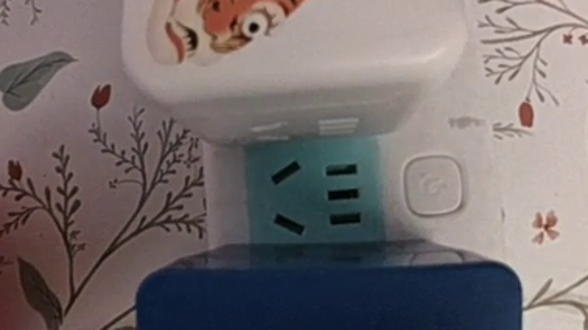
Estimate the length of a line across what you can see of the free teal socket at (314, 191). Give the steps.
Real size ≈ 3.3 cm
Edge pixels: (248, 195), (380, 188)
Size in the image = √((380 - 248)² + (195 - 188)²) = 132 px
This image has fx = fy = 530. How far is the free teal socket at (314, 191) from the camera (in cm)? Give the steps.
Distance from the camera = focal length · real size / size in the image = 530 · 3.3 / 132 = 13.2 cm
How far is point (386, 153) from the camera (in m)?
0.136
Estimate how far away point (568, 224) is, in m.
0.163
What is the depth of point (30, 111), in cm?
16.6
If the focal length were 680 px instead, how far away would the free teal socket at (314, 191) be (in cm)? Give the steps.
Distance from the camera = focal length · real size / size in the image = 680 · 3.3 / 132 = 17.0 cm
